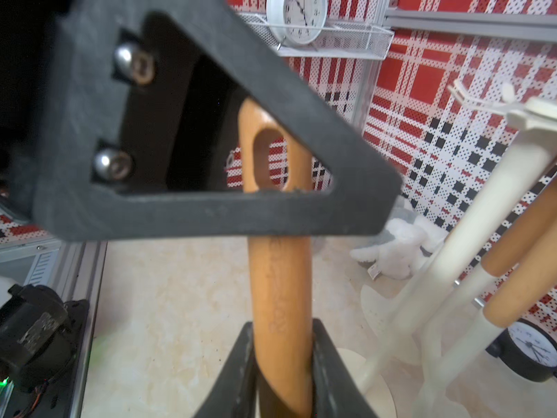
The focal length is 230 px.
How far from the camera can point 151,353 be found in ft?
1.29

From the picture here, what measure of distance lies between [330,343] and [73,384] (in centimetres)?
46.4

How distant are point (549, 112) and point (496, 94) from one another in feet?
1.51

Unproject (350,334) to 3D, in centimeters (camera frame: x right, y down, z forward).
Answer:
(13.3, 21.7, 43.8)

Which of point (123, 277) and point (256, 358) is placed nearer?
point (256, 358)

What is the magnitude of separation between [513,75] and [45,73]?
24.46 inches

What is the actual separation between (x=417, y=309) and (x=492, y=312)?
0.06 m

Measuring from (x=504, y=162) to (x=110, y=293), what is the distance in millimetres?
604

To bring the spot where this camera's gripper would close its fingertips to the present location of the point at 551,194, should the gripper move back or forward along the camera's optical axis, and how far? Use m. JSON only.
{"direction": "forward", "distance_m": 0.045}

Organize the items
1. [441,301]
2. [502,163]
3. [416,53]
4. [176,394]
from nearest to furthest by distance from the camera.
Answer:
1. [502,163]
2. [441,301]
3. [176,394]
4. [416,53]

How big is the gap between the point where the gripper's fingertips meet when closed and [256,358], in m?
0.02

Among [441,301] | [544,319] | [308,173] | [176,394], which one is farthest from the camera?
[544,319]

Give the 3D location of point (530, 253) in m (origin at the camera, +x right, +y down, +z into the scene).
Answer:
(0.145, 0.024, 0.134)

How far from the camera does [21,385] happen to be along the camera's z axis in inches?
12.90

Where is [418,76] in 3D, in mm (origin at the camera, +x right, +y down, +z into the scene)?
(339, -298, 559)

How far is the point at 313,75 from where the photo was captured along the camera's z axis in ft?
2.01

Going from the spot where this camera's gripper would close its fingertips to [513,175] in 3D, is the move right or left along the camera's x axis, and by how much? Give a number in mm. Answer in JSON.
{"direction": "right", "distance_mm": 130}

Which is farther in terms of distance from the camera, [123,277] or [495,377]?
[123,277]

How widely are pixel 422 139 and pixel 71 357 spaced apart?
2.676ft

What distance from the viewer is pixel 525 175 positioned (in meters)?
0.13

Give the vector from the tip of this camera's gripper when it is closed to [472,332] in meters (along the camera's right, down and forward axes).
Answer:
(0.137, 0.033, 0.071)

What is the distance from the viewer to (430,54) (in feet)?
1.72

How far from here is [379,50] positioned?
0.55m

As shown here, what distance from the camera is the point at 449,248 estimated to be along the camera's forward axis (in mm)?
175

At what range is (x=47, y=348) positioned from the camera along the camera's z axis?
32.2 cm

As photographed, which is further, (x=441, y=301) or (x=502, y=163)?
(x=441, y=301)

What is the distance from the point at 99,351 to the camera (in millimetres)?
391
